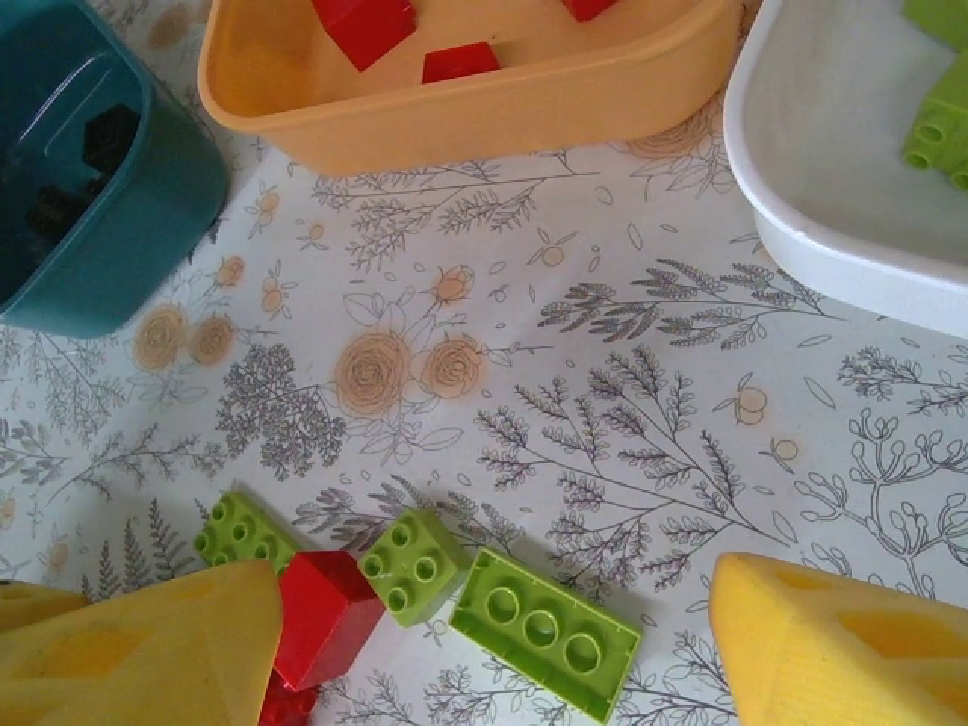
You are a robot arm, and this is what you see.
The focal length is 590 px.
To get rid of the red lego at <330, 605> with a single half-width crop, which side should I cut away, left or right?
left
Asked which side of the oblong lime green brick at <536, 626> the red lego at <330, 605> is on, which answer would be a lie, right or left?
right
